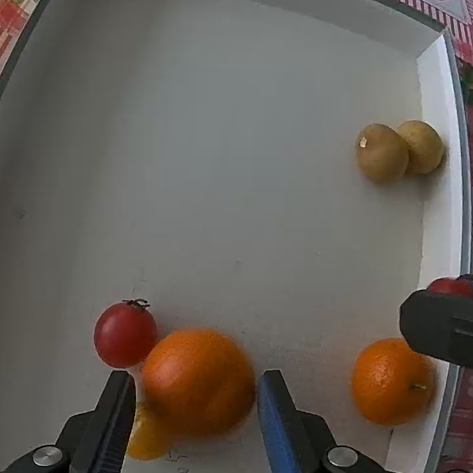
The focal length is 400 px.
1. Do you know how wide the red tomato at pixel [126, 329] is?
I'd say 2.5 cm.
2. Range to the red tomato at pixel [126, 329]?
The red tomato at pixel [126, 329] sits about 14.3 cm away.
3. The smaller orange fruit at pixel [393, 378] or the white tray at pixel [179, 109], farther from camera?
The white tray is the farther one.
